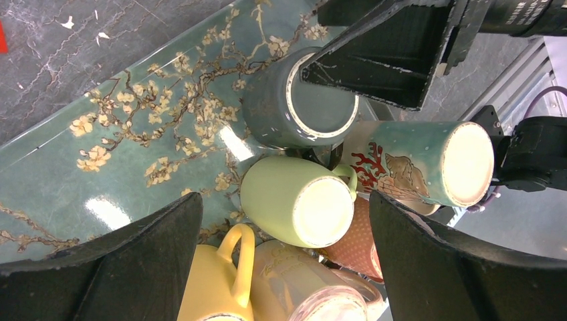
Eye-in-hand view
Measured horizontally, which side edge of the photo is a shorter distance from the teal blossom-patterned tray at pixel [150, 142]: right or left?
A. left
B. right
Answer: A
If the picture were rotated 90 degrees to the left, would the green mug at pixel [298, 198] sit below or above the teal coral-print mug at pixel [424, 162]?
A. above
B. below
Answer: B
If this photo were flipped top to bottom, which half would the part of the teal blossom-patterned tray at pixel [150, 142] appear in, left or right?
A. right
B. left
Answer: B
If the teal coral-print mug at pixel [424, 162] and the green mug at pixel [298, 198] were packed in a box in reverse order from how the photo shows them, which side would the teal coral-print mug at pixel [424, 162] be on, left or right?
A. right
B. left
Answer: B
